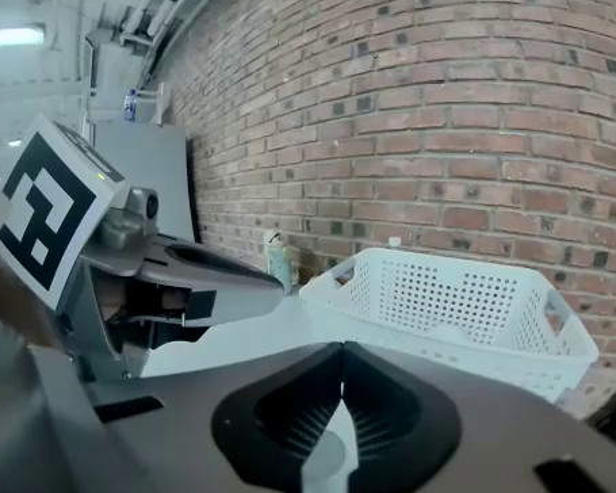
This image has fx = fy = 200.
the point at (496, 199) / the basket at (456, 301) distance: 244 millimetres
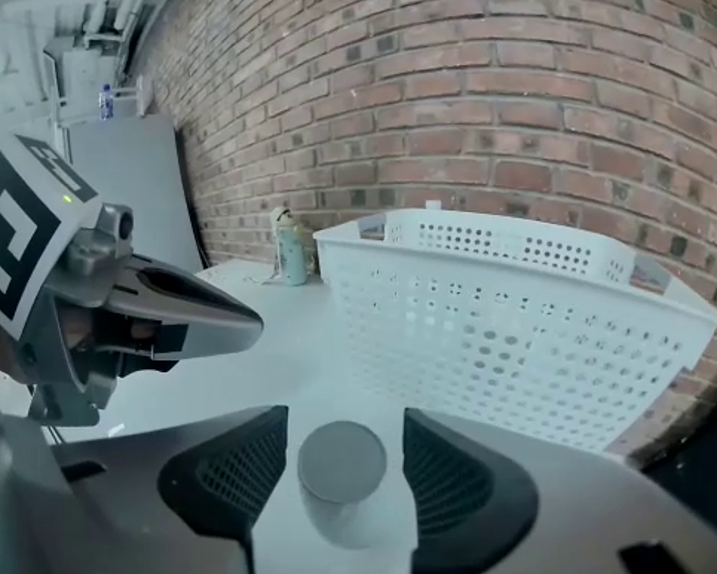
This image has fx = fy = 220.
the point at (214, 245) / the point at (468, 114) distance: 1191 millimetres
